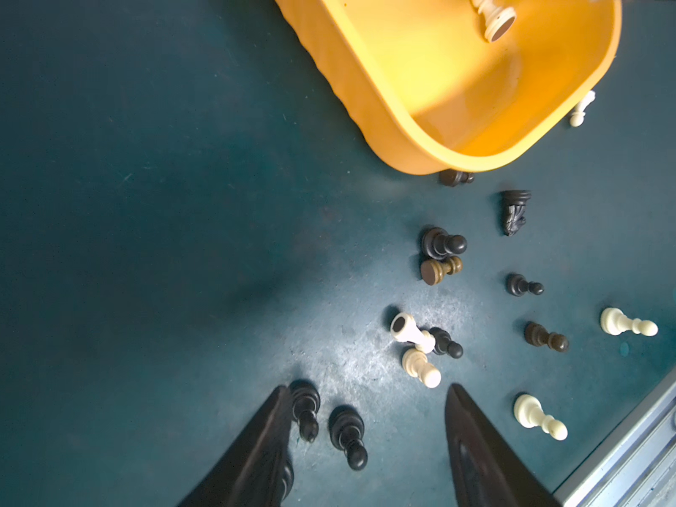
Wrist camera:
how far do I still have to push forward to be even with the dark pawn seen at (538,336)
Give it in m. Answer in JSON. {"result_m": 0.096}
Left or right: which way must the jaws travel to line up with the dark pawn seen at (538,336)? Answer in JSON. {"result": "right"}
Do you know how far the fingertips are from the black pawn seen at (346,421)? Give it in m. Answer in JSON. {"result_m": 0.085}
